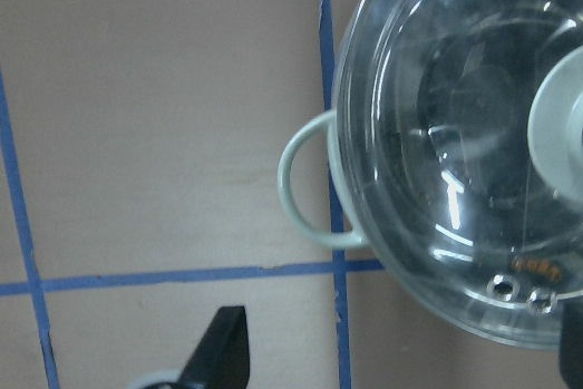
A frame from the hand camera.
Operator: Camera view: the pot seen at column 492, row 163 left or right of the gripper? Tell me briefly.
Robot: The pot is positioned to the gripper's right.
Operator: How far in front of the tool tip does the pot sit along the approach axis, ignoring sideways offset? Roughly is fine. Answer in a sentence.
Robot: Along the tool axis, the pot sits beyond the tool tip by 0.21 m.
Operator: Up or down in my own frame, to aim at the pot? Answer in a sentence.
Robot: In this camera frame, the fingers aim at the pot once they move up.
